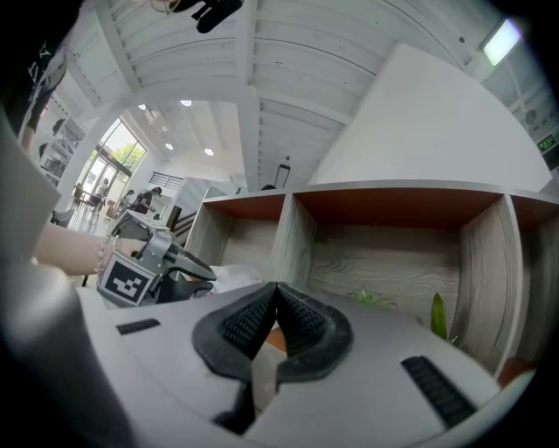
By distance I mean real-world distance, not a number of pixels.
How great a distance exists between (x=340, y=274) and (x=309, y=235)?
0.097 metres

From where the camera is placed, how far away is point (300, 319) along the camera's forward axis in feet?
0.246

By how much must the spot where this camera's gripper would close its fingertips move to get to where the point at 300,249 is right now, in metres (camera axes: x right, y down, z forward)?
(0.041, -0.003, 0.112)

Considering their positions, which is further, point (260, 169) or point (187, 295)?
point (260, 169)

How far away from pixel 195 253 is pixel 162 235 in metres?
0.213

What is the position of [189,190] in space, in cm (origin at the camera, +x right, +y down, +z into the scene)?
(-226.3, -74.3, 287.3)

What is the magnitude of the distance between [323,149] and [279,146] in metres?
0.727

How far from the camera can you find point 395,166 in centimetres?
58.5

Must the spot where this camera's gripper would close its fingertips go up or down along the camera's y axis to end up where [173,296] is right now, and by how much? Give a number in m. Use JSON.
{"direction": "down", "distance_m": 0.072}

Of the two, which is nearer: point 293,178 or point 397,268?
point 397,268

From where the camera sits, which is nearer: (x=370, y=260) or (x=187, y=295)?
(x=187, y=295)

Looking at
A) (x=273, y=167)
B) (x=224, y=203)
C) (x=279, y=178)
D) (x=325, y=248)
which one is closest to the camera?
(x=325, y=248)

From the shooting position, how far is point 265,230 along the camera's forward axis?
36.9cm

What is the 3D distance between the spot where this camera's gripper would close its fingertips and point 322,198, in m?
0.135

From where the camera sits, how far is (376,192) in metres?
0.137

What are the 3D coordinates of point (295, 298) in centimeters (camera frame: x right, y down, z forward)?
(1.1, 5.4, 8.2)

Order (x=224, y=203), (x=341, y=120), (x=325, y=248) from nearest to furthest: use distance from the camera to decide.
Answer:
(x=325, y=248) < (x=224, y=203) < (x=341, y=120)

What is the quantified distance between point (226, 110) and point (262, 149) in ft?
4.744

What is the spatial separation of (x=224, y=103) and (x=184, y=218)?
2810 millimetres

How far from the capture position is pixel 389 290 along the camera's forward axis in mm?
173

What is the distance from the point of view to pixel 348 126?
1.263 meters

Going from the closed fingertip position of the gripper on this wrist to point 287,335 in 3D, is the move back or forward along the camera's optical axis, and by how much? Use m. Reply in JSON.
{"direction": "back", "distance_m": 0.018}

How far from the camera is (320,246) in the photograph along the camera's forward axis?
0.275m

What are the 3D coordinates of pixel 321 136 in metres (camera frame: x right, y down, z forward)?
(0.612, -1.211, 1.691)

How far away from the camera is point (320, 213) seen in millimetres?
239

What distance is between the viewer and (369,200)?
0.521 feet

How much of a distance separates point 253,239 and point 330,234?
21.8 cm
